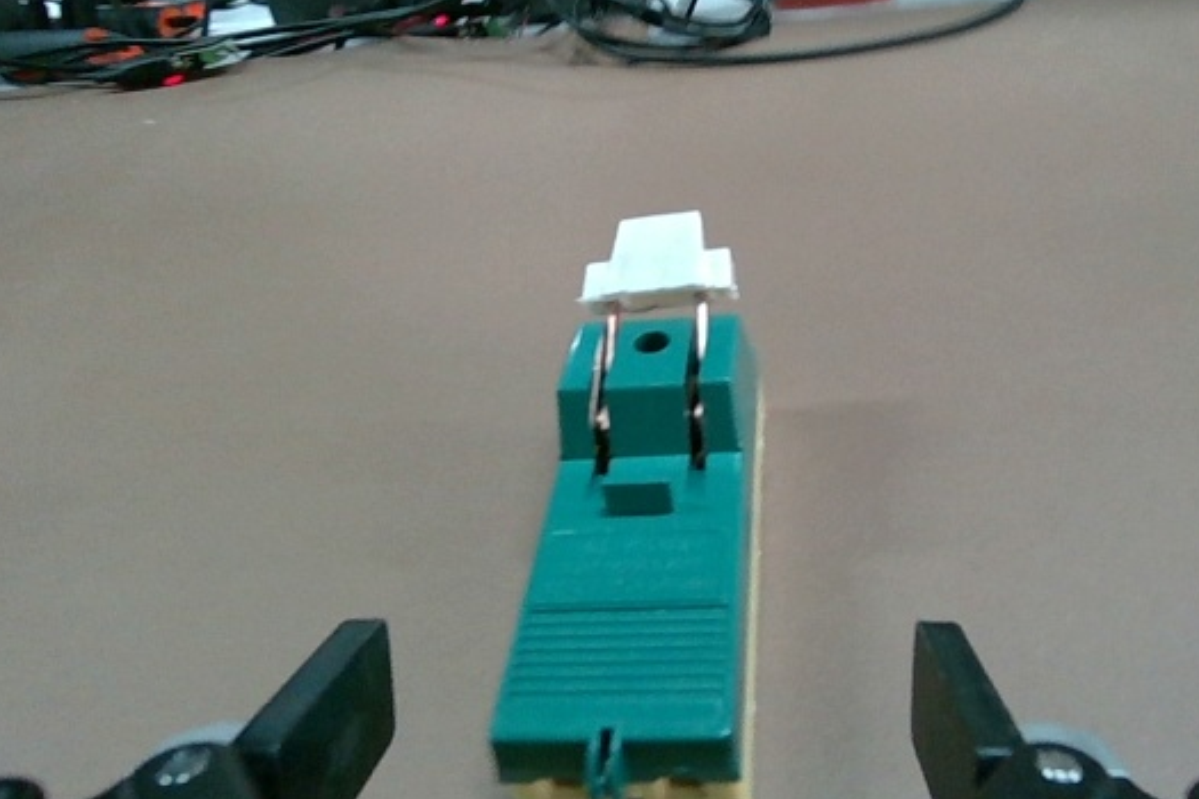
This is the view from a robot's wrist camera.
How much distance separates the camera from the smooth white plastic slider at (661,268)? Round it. 22 centimetres
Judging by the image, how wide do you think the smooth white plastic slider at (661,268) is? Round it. 4 centimetres
